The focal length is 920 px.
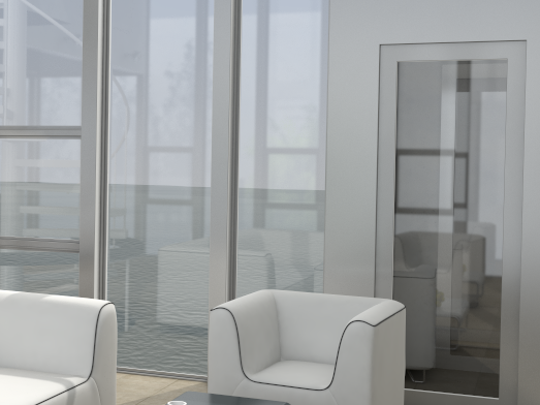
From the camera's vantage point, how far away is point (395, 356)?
456 centimetres

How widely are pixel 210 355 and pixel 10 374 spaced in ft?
3.12

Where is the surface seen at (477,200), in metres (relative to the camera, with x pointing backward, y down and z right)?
(-5.30, -0.01, 1.16)

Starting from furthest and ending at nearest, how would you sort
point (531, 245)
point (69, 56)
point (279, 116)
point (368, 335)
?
point (69, 56), point (279, 116), point (531, 245), point (368, 335)

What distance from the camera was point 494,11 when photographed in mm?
5207

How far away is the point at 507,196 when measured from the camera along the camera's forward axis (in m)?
5.24

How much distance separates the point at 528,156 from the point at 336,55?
4.02ft

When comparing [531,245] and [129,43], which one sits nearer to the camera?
[531,245]

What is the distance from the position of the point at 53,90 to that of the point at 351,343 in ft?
9.85

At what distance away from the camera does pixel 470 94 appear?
5.29m

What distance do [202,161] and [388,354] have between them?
198 centimetres

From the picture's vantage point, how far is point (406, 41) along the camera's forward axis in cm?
534

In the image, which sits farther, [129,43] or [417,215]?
[129,43]

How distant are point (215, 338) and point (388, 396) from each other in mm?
866

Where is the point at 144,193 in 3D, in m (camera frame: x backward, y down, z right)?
(-5.95, -0.06, -0.82)

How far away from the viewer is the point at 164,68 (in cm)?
588

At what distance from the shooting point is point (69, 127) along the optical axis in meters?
6.08

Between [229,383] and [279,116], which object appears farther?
[279,116]

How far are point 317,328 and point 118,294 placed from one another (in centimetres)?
176

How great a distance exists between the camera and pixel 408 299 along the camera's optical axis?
5.43 meters

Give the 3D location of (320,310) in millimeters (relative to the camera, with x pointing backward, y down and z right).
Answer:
(-4809, 559, 259)

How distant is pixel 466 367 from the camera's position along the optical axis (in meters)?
5.35

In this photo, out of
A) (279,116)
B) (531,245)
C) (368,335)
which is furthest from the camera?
(279,116)
